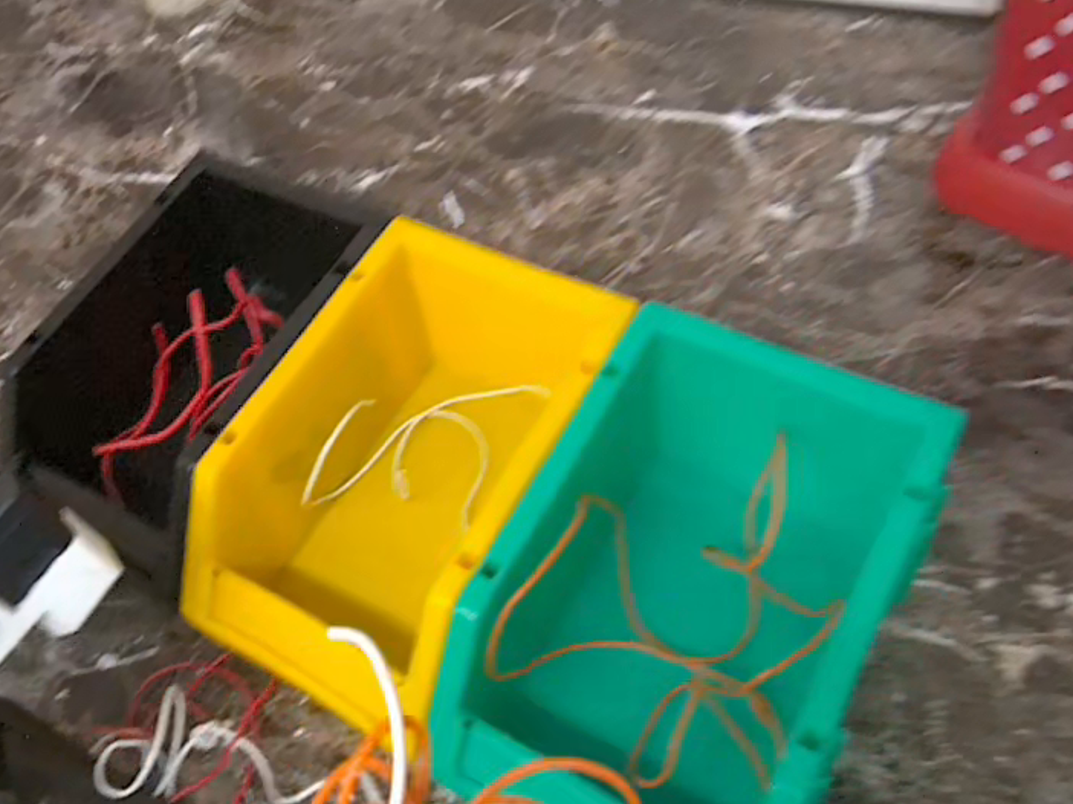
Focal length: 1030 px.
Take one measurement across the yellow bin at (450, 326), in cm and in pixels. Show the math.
Real span ≈ 18.2 cm
Edge pixels: (269, 668), (488, 250)
Span in the image = sqrt((488 - 269)^2 + (668 - 250)^2) = 472 px
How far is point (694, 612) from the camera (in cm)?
40.7
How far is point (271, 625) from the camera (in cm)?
40.0
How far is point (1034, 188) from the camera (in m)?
0.44
